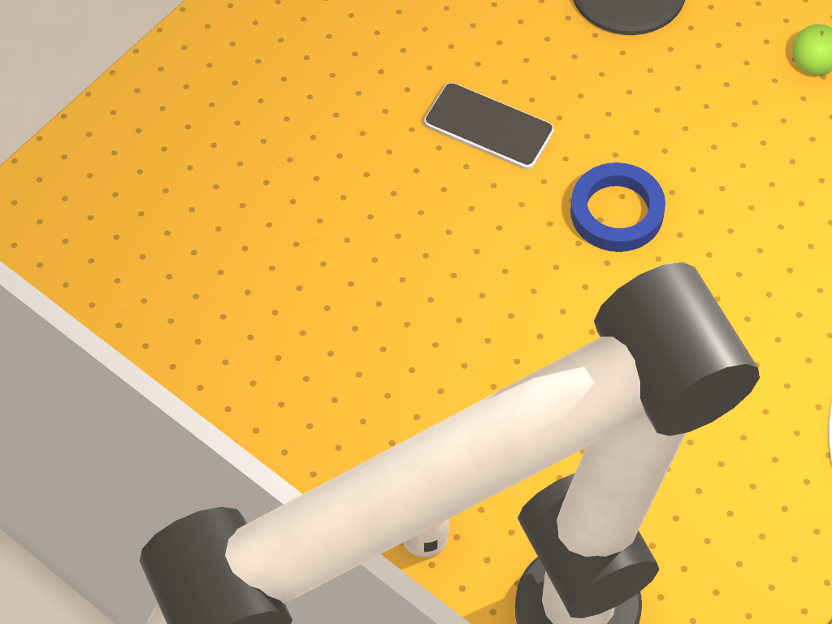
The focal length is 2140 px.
<question>Looking at the roll of tape, how wide is it?
(a) 0.06 m
(b) 0.21 m
(c) 0.11 m</question>
<answer>c</answer>
<question>Quick check: how far is the phone at (489, 125) from the roll of tape at (615, 235)?
(a) 0.42 m
(b) 0.23 m</question>
<answer>b</answer>
<question>What is the longest dimension of the phone?
(a) 0.09 m
(b) 0.25 m
(c) 0.06 m
(d) 0.15 m</question>
<answer>d</answer>
